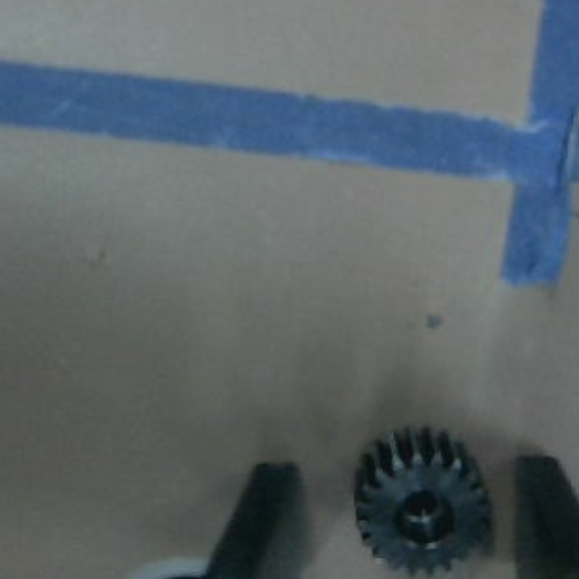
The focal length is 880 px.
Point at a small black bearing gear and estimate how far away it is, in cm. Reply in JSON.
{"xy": [422, 500], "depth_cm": 14.6}
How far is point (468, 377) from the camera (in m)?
0.149
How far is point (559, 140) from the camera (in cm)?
14.2
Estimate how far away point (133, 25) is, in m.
0.136
